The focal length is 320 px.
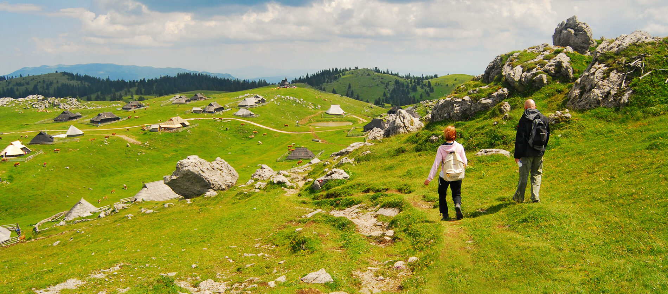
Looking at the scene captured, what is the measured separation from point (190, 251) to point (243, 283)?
7.09m

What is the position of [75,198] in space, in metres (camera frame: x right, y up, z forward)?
(-49.54, -9.90, 61.09)

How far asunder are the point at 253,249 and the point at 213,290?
4.32 m

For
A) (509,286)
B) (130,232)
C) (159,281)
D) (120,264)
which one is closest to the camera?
(509,286)

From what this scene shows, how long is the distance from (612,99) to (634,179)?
1201 centimetres

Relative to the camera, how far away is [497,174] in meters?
18.7

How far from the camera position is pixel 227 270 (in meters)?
13.5

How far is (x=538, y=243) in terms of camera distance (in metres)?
10.2

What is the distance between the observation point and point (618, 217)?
10.8 meters

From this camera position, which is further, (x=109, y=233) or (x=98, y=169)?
(x=98, y=169)

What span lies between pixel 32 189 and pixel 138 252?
62353 millimetres

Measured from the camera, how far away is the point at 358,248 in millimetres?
13367

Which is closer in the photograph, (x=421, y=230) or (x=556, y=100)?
(x=421, y=230)

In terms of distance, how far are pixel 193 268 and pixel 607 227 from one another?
1584 centimetres

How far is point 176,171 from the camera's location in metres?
41.8

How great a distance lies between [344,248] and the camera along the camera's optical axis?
13648mm

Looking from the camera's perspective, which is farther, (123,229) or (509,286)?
(123,229)

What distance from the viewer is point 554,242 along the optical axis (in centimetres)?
1013

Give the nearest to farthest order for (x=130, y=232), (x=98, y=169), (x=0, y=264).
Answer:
(x=0, y=264), (x=130, y=232), (x=98, y=169)

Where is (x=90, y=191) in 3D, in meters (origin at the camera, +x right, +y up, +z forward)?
(-49.39, -8.99, 64.69)

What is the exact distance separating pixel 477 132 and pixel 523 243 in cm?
1740

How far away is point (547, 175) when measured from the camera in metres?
16.6

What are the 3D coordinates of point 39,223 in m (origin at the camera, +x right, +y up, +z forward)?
(-42.30, -10.91, 45.81)
